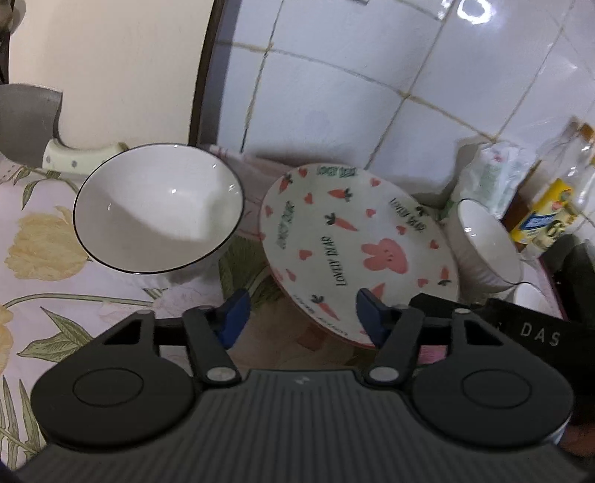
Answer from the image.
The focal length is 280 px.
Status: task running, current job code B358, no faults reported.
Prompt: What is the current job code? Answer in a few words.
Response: B358

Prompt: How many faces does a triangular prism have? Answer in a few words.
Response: Five faces

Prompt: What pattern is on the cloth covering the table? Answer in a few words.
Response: Flowers and green leaves

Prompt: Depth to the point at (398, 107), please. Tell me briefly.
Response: Roughly 0.265 metres.

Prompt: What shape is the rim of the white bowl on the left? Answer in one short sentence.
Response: The rim of the bowl is round.

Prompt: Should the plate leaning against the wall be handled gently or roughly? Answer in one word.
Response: Gently

